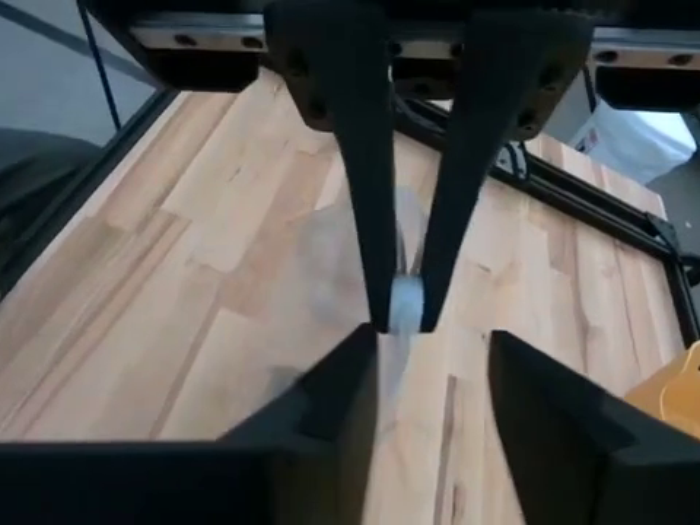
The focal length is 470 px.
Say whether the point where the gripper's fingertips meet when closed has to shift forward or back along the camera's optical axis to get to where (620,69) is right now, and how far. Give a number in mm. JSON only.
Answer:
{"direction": "forward", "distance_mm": 33}

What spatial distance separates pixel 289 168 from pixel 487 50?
0.44 metres

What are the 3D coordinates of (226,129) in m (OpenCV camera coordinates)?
(-0.134, -0.147, 0.536)

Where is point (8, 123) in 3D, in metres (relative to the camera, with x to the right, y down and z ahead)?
(-0.962, -0.394, 1.423)

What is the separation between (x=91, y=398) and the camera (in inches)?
13.67

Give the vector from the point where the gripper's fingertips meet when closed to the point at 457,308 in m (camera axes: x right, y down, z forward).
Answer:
(0.097, 0.031, 0.398)

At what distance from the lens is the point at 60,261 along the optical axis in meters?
0.40

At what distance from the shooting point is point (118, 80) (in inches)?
64.98

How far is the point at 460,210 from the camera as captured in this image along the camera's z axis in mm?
115

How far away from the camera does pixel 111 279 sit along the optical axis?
400 mm

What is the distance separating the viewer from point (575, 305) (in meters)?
0.57

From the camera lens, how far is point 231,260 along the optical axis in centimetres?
44.7

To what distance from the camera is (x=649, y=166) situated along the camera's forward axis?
172.2cm

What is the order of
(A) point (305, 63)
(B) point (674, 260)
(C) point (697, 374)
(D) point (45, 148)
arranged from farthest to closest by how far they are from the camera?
(B) point (674, 260)
(D) point (45, 148)
(C) point (697, 374)
(A) point (305, 63)

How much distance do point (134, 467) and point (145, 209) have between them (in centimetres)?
44.8

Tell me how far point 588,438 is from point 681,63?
12.0 cm

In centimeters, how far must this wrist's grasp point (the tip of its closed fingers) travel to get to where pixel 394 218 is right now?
3.4

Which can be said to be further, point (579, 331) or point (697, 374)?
point (579, 331)

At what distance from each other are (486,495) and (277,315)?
24.2 cm

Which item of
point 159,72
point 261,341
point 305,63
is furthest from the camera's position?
point 261,341

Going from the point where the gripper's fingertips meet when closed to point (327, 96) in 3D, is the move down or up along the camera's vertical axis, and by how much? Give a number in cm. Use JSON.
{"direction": "up", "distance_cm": 6.0}

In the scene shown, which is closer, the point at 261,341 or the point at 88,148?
the point at 261,341

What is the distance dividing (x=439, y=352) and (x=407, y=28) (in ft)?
1.25

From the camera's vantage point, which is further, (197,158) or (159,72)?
(197,158)

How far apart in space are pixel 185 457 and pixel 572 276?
2.121 feet

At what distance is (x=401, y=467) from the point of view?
39.1cm

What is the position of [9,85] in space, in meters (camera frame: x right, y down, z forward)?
(-1.008, -0.528, 1.500)
